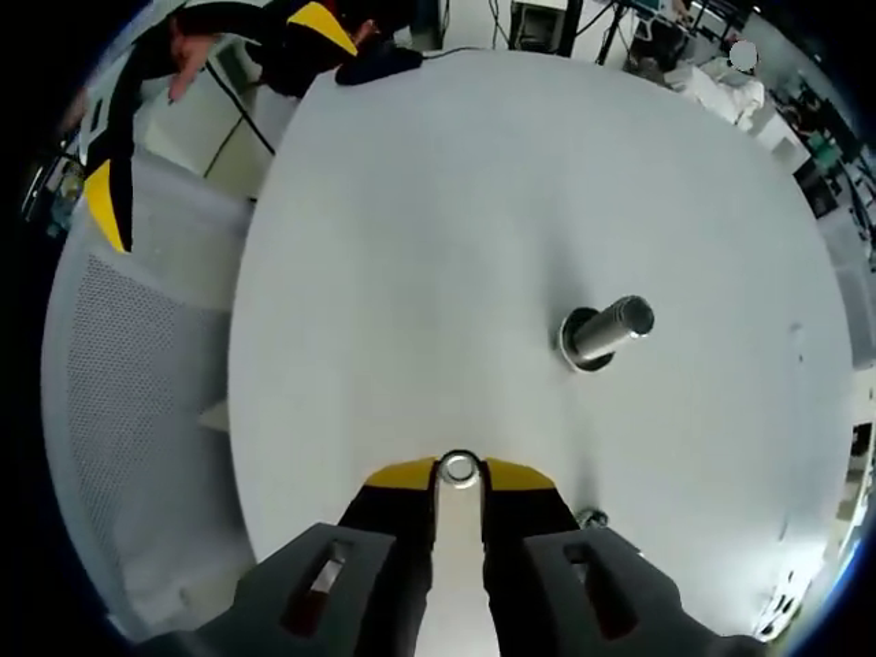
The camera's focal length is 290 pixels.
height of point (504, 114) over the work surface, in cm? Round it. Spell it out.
zero centimetres
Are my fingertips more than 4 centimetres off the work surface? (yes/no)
no
